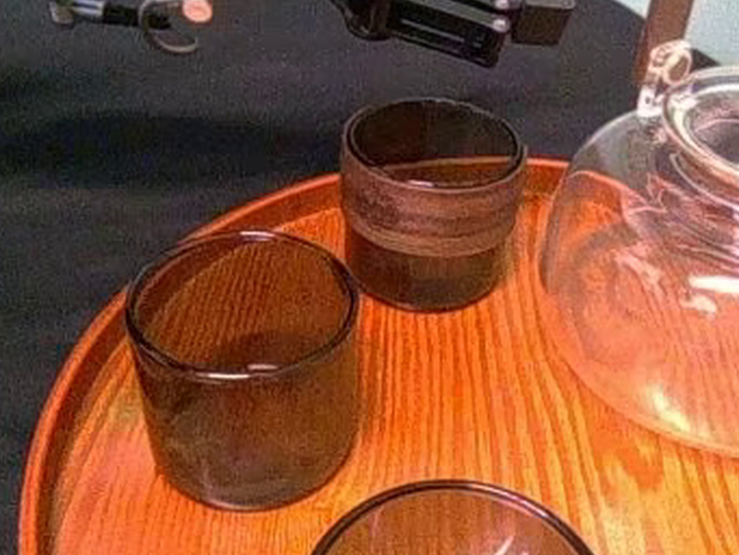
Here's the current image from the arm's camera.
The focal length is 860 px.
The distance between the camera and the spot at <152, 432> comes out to 0.255 m.
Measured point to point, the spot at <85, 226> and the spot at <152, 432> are 0.160 m apart.
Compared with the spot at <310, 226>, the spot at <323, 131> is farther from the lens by 0.072 m.
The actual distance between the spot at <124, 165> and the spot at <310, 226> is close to 0.105 m.
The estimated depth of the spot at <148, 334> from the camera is 0.260 m.
